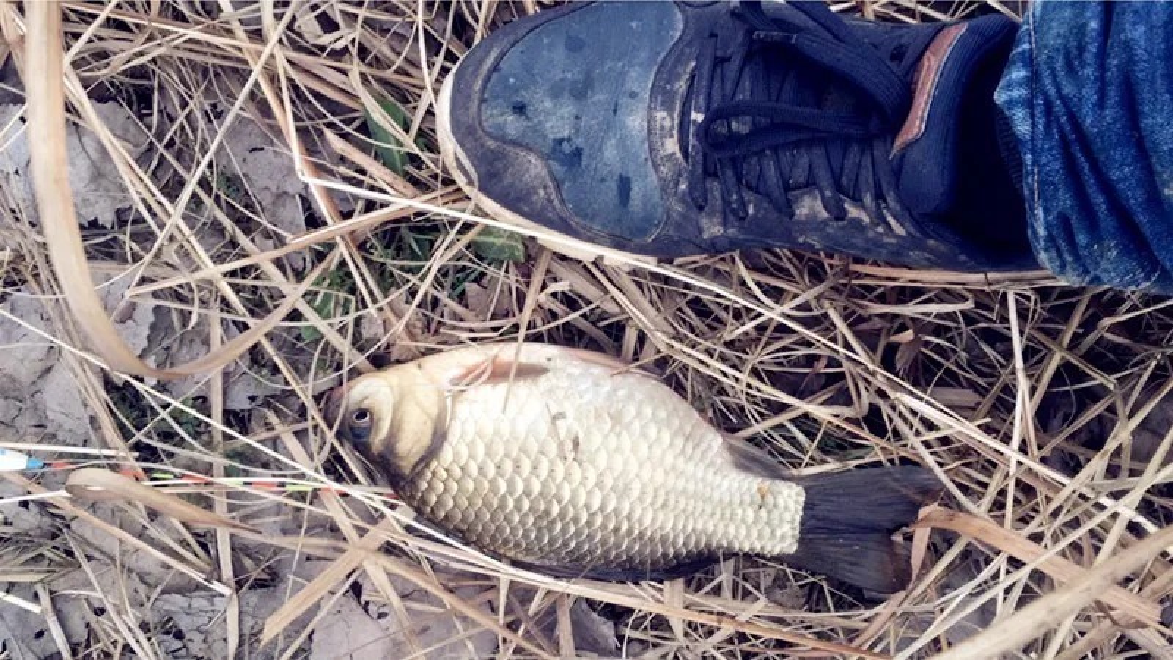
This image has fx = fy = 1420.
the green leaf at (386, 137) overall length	3.4 cm
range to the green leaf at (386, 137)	63.5 cm
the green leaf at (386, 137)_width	1.6 cm
